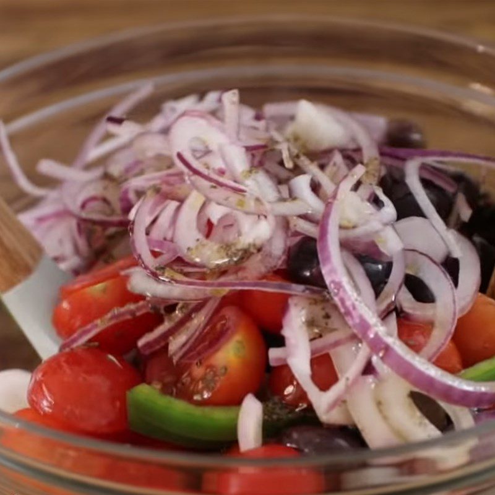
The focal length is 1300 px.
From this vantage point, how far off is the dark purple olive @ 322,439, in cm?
around 32.5 centimetres
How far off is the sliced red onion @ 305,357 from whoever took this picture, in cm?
around 33.9 centimetres
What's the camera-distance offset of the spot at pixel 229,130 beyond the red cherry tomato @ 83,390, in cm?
around 6.3 centimetres
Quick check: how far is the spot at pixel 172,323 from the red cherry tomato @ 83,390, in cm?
around 3.4 centimetres
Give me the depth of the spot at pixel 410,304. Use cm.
around 35.4 centimetres
